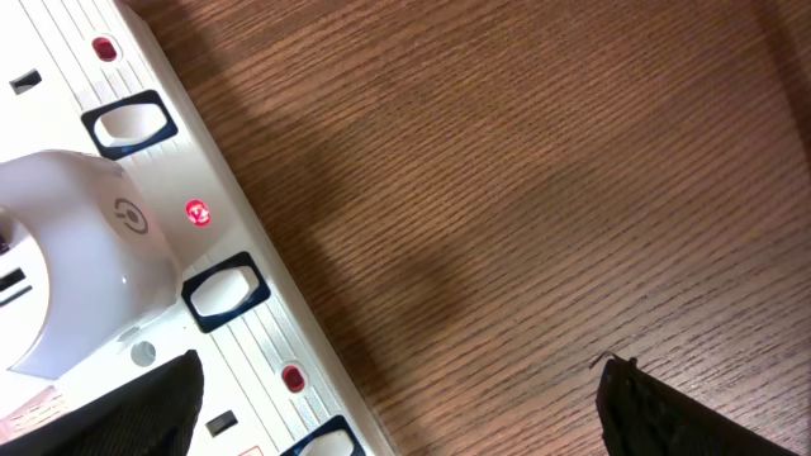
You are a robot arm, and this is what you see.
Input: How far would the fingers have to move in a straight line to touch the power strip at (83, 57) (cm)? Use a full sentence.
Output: The power strip at (83, 57) sits 12.4 centimeters from the gripper's fingertips.
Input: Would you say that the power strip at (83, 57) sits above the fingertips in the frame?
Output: Yes.
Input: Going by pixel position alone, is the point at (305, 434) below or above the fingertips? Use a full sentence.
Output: In the picture, the point at (305, 434) is below the fingertips.
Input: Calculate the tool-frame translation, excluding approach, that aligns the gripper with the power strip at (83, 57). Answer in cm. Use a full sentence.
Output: In the end effector's frame, pointing the fingers straight at the power strip at (83, 57) calls for a shift of 9.0 centimeters to the left and 6.7 centimeters up.
